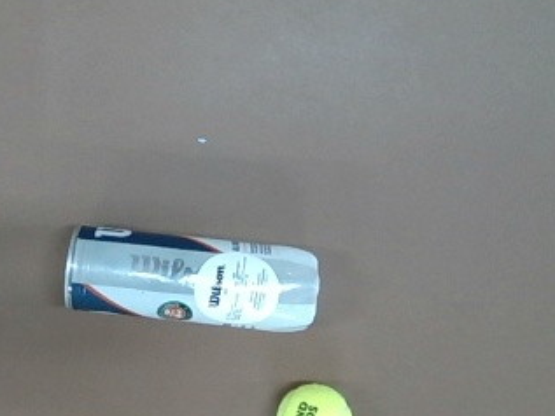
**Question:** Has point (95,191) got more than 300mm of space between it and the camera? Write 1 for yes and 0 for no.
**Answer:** 1

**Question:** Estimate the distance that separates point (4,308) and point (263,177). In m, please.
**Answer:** It's about 0.271m.

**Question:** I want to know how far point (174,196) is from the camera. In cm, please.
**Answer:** Around 61.1cm.

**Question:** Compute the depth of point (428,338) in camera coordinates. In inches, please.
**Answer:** The depth is 25.9in.

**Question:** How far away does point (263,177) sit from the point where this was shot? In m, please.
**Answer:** It's about 0.618m away.

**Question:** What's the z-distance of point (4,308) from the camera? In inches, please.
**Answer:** 23.9in, roughly.

